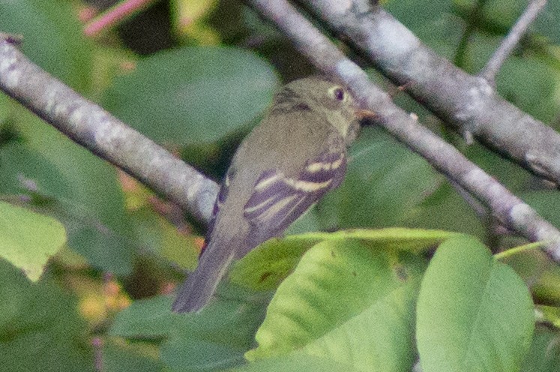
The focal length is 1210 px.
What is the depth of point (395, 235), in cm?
31.6
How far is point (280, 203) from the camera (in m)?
0.492
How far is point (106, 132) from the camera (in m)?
0.437
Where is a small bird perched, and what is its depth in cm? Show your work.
Location: (276, 178)
Edge pixels: (177, 310), (341, 85)
Apparent size = sqrt((341 - 177)**2 + (310 - 85)**2) = 278 px
Physical size ~ 11.8 cm
Depth = focal length * physical size / apparent size = 1210 * 11.8 / 278 = 51.4 cm
